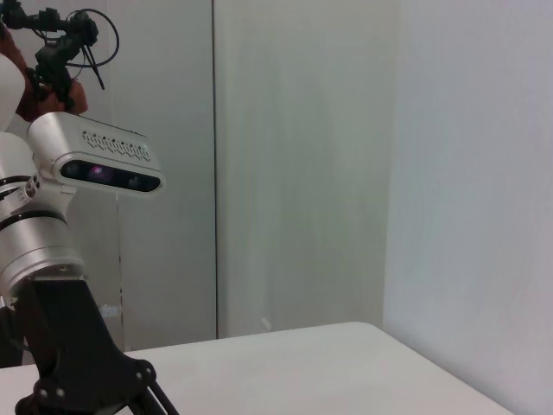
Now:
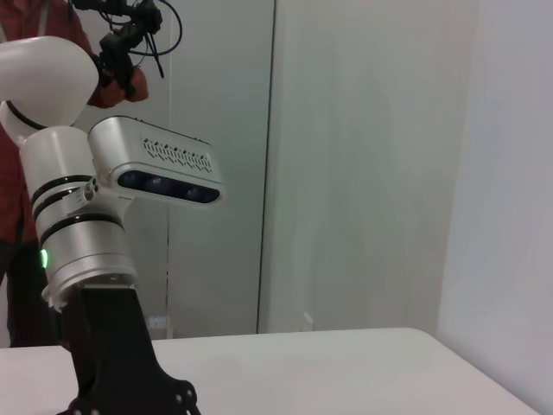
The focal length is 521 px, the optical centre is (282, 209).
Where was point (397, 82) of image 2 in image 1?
[333, 86]
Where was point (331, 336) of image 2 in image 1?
[282, 335]
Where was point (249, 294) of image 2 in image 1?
[206, 303]
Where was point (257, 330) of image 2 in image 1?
[216, 337]
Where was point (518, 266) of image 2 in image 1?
[449, 254]
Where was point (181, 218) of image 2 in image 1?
[132, 232]
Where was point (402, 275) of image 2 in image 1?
[351, 271]
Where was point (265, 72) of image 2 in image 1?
[207, 81]
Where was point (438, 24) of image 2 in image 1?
[367, 29]
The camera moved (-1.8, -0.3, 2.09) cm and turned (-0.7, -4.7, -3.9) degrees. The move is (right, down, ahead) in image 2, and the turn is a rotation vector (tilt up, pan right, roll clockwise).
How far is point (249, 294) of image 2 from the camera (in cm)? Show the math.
In image 1: (206, 303)
Lens distortion: small
Without the rotation = (206, 303) rotated by (0.7, 4.7, 3.9) degrees = (243, 292)
Parallax in x = 243 − 249 = -6 px, too small to triangulate
Depth by eye ≈ 184.3 cm
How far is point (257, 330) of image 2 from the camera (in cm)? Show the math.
In image 1: (216, 337)
Lens distortion: small
Without the rotation = (216, 337) rotated by (0.7, 4.7, 3.9) degrees = (251, 326)
Parallax in x = 251 − 257 = -6 px, too small to triangulate
Depth by eye ≈ 188.4 cm
